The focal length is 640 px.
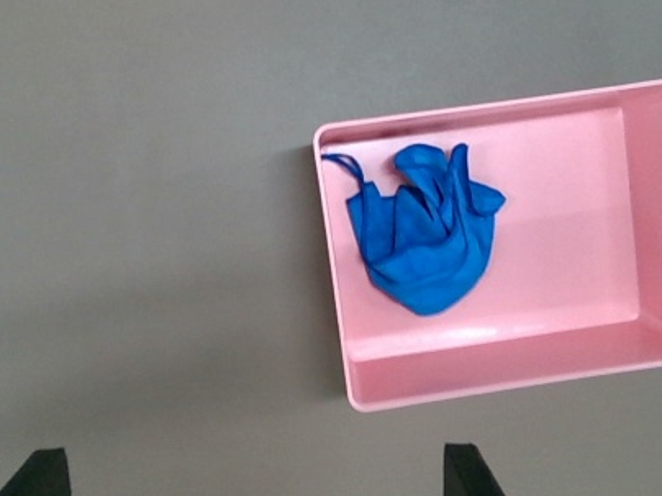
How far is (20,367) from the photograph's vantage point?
0.604 m

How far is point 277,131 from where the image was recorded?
59.5cm

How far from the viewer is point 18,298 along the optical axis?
0.595 metres

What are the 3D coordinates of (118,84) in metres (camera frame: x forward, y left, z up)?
(0.575, 0.197, 0.153)

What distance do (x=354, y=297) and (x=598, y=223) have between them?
0.828 feet

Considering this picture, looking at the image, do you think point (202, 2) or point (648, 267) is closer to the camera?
point (202, 2)

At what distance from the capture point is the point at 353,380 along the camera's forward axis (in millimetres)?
578

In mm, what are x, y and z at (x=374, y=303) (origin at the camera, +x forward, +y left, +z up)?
(630, -42, -54)

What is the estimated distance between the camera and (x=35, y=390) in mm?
609

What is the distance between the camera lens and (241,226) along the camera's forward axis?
0.605m

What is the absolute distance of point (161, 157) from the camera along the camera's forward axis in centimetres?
58.8

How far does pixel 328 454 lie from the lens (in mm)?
645

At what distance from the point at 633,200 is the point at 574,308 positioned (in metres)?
0.121

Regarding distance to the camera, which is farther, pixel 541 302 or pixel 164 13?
pixel 541 302

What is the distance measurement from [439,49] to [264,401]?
38.1cm

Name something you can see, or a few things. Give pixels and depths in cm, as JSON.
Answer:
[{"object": "pink bin", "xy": [505, 380], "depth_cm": 56.3}, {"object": "cloth", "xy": [421, 228], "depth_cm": 60.1}]

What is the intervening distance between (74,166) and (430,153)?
33.5 centimetres
